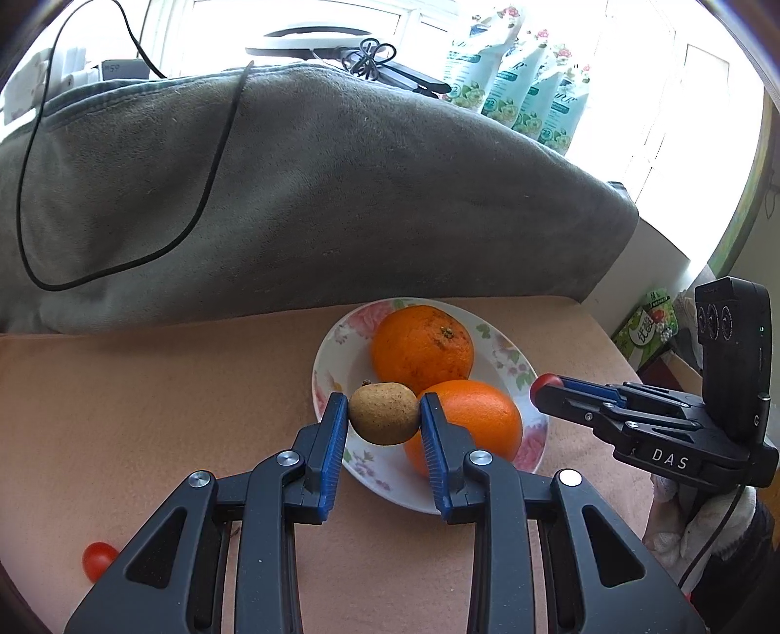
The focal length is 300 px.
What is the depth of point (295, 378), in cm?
20.9
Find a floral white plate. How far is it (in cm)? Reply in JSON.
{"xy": [331, 351], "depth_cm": 20.4}
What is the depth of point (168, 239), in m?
0.15
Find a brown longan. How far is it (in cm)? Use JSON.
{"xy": [384, 414], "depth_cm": 10.8}
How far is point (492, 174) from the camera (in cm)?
20.1
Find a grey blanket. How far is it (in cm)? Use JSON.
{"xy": [292, 194], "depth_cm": 15.7}
